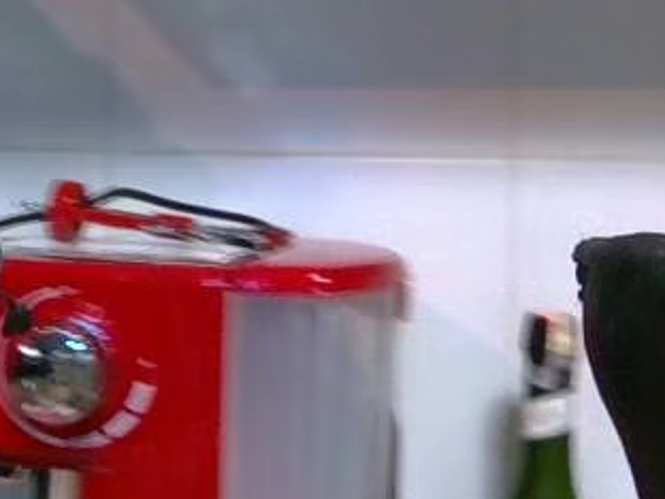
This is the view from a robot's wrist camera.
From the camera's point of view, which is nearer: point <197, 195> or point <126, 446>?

point <126, 446>

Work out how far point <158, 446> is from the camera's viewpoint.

0.384 m

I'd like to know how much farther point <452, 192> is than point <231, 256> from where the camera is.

0.200 m

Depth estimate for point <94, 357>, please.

0.375 m

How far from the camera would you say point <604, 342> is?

0.101 m

